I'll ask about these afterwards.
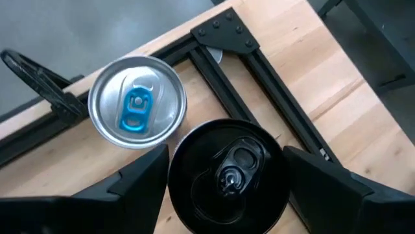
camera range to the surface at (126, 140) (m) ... 0.113
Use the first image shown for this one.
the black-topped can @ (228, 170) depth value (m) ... 0.093
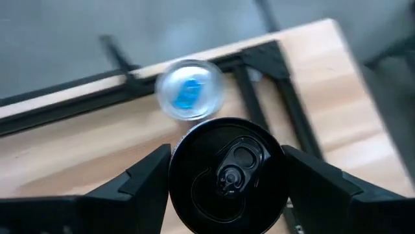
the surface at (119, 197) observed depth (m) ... 0.056
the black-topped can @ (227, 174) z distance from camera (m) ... 0.094
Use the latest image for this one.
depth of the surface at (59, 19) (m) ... 1.258
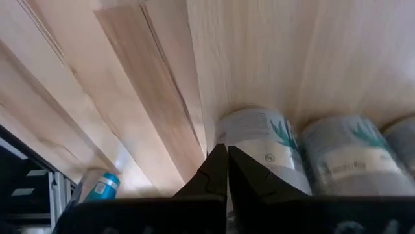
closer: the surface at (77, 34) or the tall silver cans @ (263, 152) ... tall silver cans @ (263, 152)
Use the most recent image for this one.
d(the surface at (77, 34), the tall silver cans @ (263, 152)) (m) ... 0.166
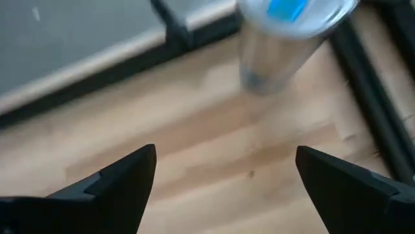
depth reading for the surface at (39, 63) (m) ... 0.266
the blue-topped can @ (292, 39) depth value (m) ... 0.095
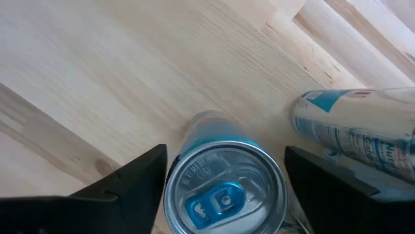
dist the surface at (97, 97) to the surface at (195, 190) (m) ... 0.170
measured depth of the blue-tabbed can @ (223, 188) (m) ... 0.088
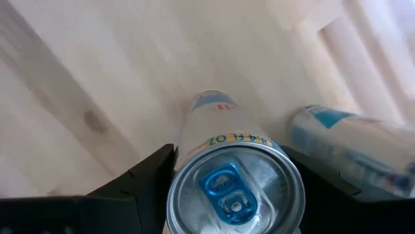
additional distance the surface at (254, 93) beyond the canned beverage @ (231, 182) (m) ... 0.144
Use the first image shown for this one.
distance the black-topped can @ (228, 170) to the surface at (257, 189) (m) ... 0.016
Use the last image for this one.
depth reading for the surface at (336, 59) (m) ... 0.263
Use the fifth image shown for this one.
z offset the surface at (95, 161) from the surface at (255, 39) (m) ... 0.051
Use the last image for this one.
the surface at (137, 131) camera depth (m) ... 0.220
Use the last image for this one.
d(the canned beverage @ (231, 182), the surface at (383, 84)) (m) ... 0.300
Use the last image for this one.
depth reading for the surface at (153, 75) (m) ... 0.211
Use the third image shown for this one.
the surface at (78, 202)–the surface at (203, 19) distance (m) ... 0.285
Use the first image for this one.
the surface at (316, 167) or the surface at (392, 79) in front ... surface at (316, 167)
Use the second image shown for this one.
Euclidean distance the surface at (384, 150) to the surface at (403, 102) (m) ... 1.136
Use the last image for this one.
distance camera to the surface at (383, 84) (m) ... 0.272
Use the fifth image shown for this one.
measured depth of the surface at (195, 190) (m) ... 0.090
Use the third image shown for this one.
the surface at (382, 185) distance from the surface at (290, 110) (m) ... 0.065
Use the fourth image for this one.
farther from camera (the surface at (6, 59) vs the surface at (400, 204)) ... surface at (6, 59)
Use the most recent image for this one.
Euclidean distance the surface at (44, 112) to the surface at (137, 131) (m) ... 0.132
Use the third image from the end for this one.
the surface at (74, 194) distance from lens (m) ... 0.057
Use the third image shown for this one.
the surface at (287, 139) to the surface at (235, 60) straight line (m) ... 0.057
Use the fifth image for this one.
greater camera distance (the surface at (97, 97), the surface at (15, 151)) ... surface at (15, 151)
